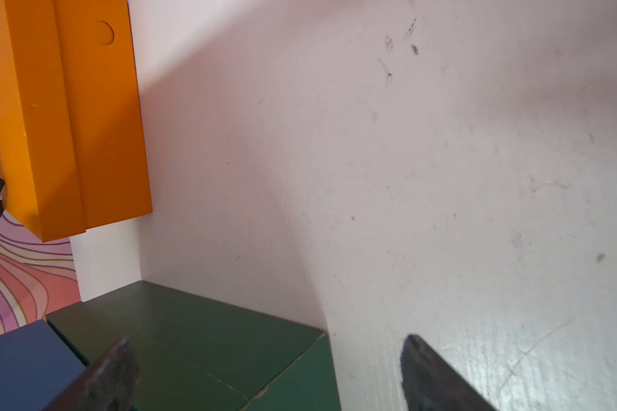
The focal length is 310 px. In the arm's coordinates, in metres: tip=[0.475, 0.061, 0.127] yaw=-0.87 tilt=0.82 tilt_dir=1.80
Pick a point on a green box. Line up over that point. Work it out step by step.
Green box: pixel (237, 386)
Spot straight below the gripper: (410, 256)
Error right in the picture ≈ -0.067 m
Error up in the picture ≈ -0.072 m
Picture right, in the arm's axes = (cos(yaw), sin(yaw)) = (cos(-0.87), sin(-0.87)) = (0.645, -0.764)
Picture up, in the arm's axes = (-sin(yaw), cos(yaw)) = (0.764, 0.645)
Move = error right × picture right + error up × picture up = -0.067 × (0.645, -0.764) + (-0.072) × (0.764, 0.645) = (-0.098, 0.005) m
New position = tip + move = (0.475, 0.061) + (-0.098, 0.005) = (0.377, 0.066) m
Length of the move = √((-0.098)² + 0.005²) = 0.098 m
Already lined up (within 0.02 m)? 0.098 ≥ 0.02, so no
